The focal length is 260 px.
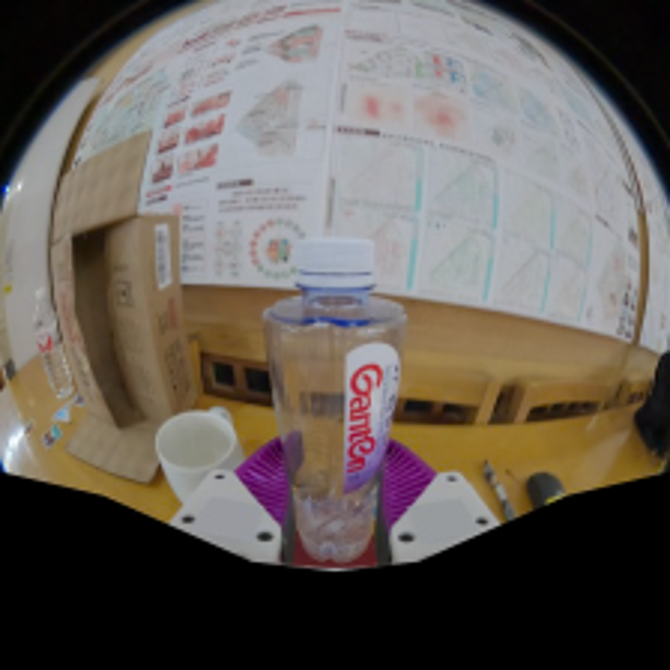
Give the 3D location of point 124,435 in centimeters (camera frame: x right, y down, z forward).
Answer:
(-31.5, 15.1, 26.6)

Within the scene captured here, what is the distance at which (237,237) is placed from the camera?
0.347 meters

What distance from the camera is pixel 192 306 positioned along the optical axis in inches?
16.79

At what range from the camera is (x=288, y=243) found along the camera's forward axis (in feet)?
1.130

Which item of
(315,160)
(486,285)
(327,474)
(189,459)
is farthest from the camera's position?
(486,285)

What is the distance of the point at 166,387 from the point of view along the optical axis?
282 millimetres

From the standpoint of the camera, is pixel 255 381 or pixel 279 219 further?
pixel 255 381

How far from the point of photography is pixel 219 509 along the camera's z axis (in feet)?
0.227

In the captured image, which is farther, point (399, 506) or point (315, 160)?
point (315, 160)

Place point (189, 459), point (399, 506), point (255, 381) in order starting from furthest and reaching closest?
point (255, 381) → point (189, 459) → point (399, 506)

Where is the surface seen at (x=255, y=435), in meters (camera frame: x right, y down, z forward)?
(-0.115, 0.146, 0.346)

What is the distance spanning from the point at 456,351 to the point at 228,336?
15.34 inches

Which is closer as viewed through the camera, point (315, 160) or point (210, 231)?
point (315, 160)

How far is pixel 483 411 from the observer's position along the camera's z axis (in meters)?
0.386

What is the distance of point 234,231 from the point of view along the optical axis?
13.55 inches

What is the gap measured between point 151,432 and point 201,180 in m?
0.392

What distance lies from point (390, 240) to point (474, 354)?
237 mm

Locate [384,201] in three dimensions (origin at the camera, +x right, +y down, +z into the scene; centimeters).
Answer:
(6.6, -17.7, 31.5)

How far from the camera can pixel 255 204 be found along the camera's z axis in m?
0.329

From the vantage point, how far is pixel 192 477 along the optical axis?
0.537 feet

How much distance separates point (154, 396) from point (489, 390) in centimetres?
51.4

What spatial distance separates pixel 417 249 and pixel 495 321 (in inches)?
7.23

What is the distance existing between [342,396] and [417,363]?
0.347 metres
